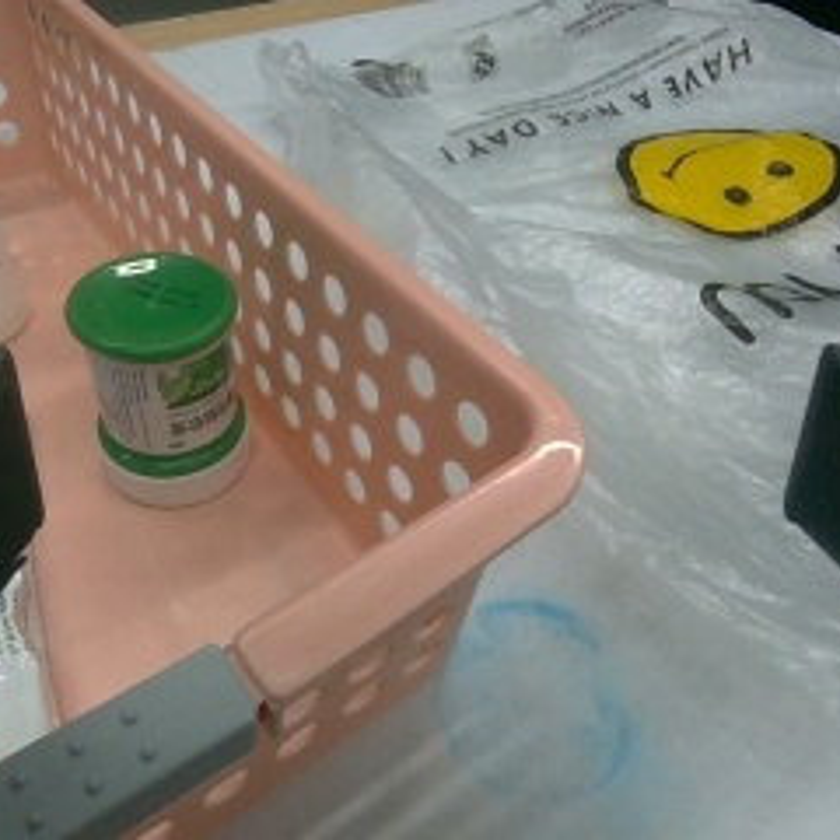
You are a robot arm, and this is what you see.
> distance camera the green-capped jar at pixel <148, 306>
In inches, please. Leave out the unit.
7.0
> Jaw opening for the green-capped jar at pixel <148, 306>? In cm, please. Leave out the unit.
3.2
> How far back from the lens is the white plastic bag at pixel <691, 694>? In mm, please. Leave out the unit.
178
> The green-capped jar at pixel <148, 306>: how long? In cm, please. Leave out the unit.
6.4
